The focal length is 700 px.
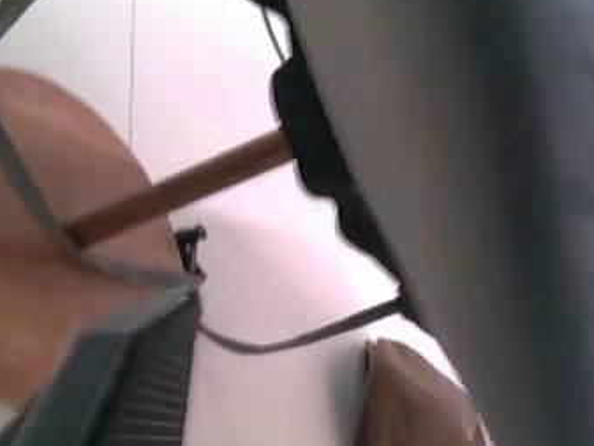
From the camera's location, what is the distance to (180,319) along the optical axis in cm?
9.1

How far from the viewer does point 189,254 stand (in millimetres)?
387

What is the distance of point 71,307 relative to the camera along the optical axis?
0.29 m

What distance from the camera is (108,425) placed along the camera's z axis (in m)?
0.07

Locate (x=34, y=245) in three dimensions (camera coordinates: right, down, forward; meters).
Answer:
(-0.108, 0.010, 0.286)

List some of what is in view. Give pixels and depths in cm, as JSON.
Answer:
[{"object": "pole", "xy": [173, 189], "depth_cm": 29.0}]

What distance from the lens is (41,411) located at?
0.07m

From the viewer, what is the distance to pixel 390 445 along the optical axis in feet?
1.46

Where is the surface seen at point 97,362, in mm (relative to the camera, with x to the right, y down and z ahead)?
(-21, 14, 71)

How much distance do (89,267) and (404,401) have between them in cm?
24.9

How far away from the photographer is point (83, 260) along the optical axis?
12.06 inches

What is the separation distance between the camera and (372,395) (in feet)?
1.51

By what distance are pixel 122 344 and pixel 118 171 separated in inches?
11.64
